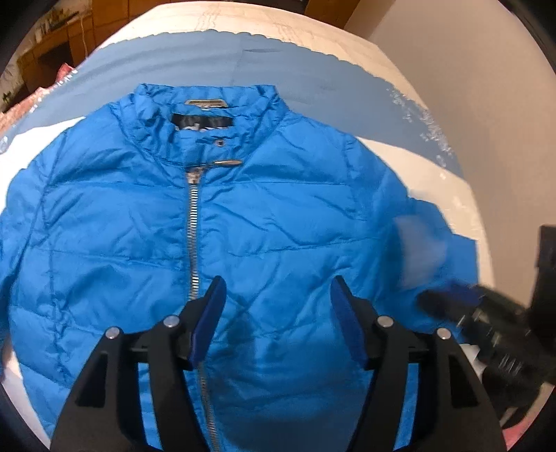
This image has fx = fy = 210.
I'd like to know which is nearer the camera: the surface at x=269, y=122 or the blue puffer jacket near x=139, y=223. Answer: blue puffer jacket near x=139, y=223
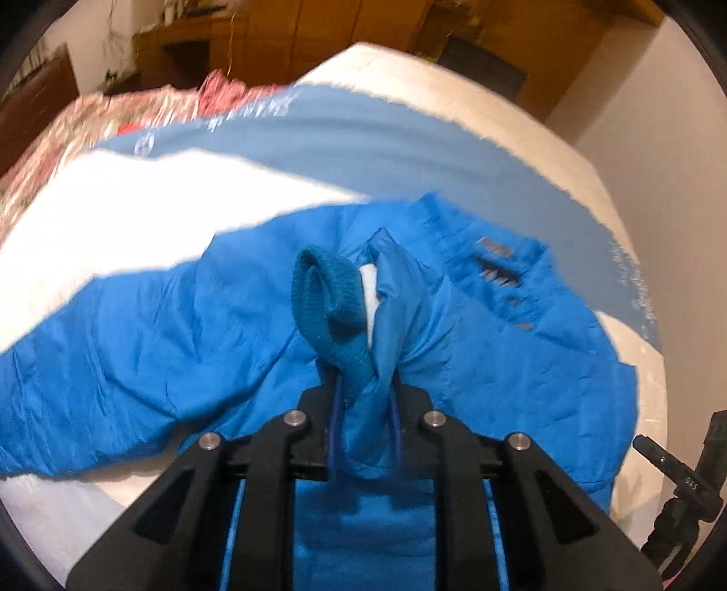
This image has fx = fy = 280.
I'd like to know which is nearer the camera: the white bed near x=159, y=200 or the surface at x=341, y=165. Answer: white bed near x=159, y=200
